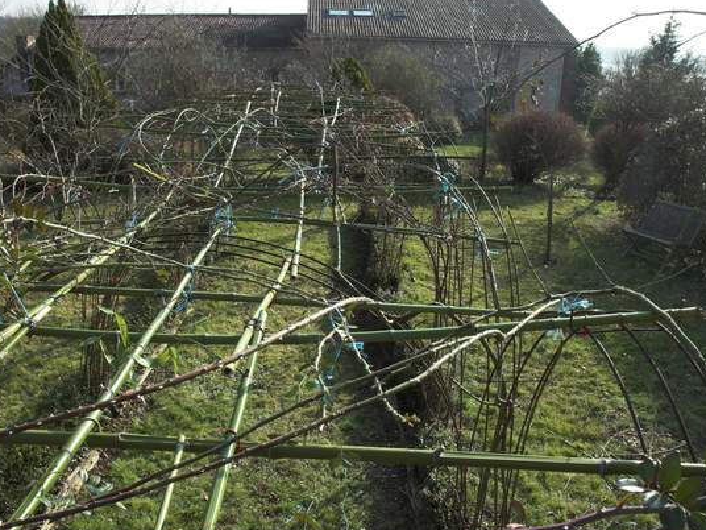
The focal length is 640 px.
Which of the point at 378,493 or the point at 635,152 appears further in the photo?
the point at 635,152

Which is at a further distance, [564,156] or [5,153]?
[564,156]

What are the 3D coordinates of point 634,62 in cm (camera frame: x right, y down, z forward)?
(754, -543, 1757)

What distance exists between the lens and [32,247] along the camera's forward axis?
1841mm

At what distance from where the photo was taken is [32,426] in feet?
3.59

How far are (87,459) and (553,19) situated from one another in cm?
2576

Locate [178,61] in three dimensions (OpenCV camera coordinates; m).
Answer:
(-3.25, -3.79, 11.92)

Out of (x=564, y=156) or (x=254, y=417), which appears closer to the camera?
(x=254, y=417)

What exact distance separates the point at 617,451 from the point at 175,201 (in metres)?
2.91

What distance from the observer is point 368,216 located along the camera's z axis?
8278 millimetres

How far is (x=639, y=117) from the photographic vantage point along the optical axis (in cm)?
1202

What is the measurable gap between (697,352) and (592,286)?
5.47 meters

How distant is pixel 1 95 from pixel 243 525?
11.1 meters

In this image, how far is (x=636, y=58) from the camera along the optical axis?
18892mm

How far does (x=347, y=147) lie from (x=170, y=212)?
2.02m

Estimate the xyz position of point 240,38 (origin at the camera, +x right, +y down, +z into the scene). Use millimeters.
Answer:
(-4237, -8492, 24119)

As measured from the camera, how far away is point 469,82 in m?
19.2

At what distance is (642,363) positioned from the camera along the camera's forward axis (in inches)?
202

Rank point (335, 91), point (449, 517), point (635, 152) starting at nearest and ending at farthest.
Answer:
point (449, 517) < point (335, 91) < point (635, 152)

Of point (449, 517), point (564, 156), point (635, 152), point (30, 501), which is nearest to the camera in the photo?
point (30, 501)

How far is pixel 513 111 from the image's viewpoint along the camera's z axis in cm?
1864

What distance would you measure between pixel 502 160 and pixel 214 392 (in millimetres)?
9372

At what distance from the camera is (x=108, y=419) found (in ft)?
13.1
